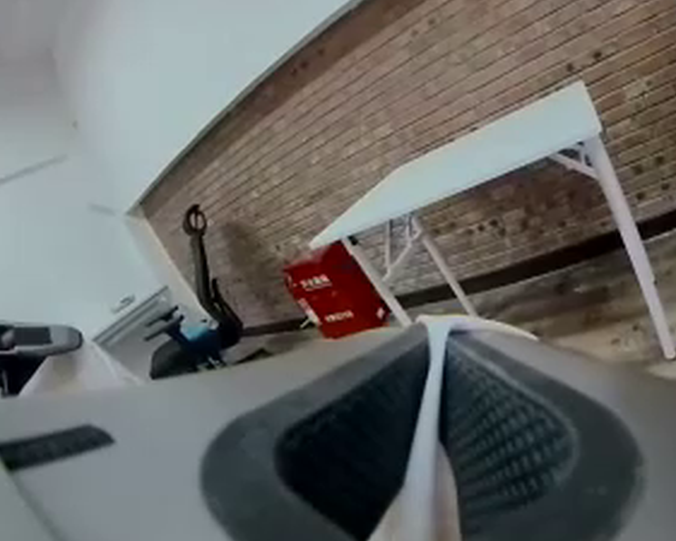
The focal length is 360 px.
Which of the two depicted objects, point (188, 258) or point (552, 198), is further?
point (188, 258)

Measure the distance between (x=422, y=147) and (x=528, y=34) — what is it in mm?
655

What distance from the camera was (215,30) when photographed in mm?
1557

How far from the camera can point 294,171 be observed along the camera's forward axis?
6.438 ft

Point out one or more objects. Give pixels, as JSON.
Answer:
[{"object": "cloth", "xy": [410, 520]}]

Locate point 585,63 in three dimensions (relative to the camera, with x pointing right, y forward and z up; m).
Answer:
(0.853, 0.917, 0.685)

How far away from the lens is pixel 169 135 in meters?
2.211

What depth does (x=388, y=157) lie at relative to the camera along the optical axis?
62.49 inches

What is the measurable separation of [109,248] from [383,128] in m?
2.822

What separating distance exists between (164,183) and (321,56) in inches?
74.21

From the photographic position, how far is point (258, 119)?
1.902 meters

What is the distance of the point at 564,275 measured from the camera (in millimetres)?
1377

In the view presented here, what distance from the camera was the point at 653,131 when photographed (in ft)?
3.001

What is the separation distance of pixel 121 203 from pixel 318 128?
2321mm

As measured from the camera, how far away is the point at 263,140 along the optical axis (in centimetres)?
196.8

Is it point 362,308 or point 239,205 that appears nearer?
point 362,308

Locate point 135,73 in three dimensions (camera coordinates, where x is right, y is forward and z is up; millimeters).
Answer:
(-1398, 2102, 1169)

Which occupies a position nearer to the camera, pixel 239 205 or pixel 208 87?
pixel 208 87
